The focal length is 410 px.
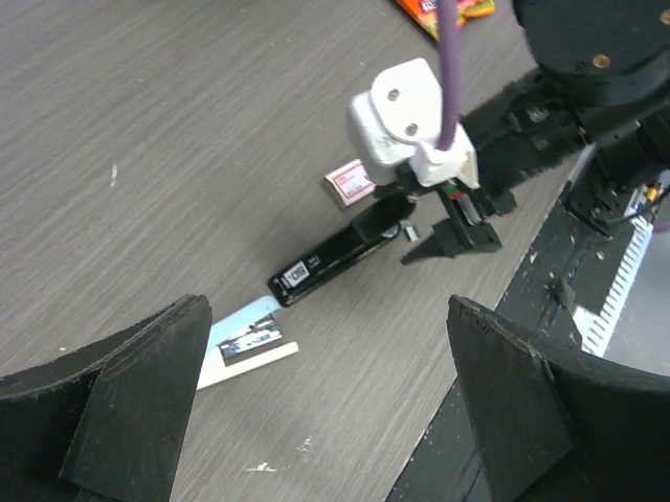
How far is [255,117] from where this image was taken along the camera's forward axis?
437 millimetres

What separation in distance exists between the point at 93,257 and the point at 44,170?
0.096 meters

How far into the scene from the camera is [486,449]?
0.114 meters

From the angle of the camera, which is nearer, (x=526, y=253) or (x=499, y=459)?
(x=499, y=459)

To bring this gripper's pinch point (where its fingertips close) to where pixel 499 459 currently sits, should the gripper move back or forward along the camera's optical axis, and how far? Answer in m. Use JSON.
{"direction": "back", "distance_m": 0.045}

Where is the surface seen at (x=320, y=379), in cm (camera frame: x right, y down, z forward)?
(-1.3, 11.2, 36.5)

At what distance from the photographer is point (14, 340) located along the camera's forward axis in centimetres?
31.9

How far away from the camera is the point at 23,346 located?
0.319 meters

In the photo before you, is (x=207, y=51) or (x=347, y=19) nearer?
(x=207, y=51)

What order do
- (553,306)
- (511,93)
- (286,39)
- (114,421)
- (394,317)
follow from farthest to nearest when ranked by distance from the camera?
(286,39)
(553,306)
(394,317)
(511,93)
(114,421)

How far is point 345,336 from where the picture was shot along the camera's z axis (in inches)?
15.08

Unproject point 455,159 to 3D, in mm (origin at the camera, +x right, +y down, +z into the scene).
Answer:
(49, -39, 169)

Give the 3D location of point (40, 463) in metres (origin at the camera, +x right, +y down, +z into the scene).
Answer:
(-0.046, 0.033, 0.063)

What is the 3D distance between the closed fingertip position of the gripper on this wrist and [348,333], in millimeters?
242

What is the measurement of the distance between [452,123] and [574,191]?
42.3 centimetres

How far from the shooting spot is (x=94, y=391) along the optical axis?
77mm

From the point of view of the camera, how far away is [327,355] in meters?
0.373

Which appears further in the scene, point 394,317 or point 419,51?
point 419,51

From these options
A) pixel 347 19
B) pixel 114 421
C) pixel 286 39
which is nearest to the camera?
pixel 114 421

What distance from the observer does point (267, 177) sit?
0.417 m

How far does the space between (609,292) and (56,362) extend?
1.764ft

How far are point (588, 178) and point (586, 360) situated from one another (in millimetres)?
514

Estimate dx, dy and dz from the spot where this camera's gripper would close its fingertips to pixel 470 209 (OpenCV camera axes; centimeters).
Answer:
(7.9, -4.3, 8.3)

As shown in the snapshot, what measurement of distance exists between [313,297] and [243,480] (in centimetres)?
16.2

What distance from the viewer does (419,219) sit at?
1.456ft

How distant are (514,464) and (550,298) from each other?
402 mm

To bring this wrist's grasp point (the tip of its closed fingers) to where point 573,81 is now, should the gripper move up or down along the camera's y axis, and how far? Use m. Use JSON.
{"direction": "up", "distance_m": 0.088}
